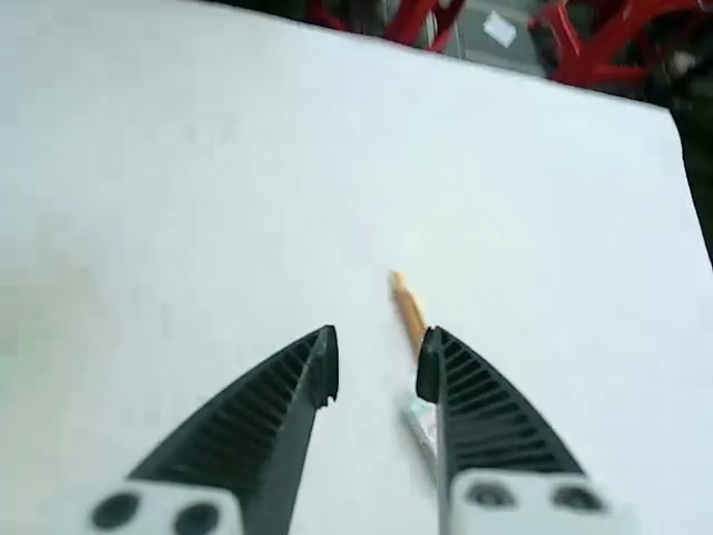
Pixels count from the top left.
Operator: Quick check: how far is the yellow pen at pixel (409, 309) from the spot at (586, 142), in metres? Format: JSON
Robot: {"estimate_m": 0.260}
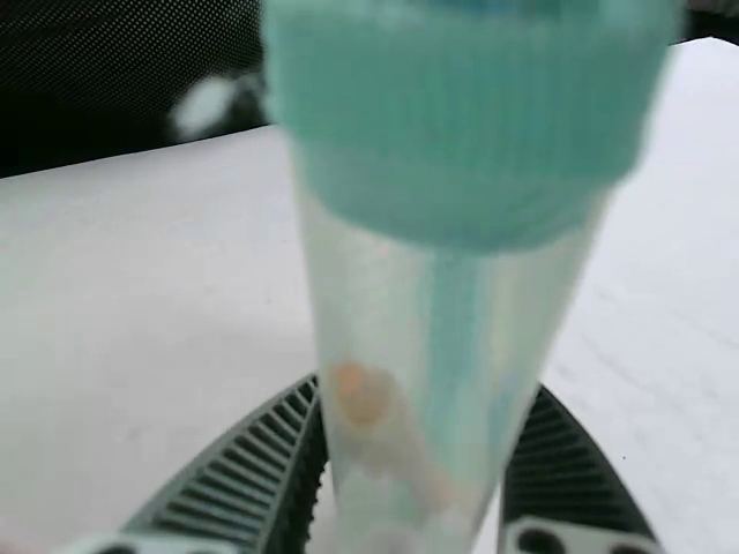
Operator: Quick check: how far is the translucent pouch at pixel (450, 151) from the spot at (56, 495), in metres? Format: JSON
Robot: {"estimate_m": 0.223}
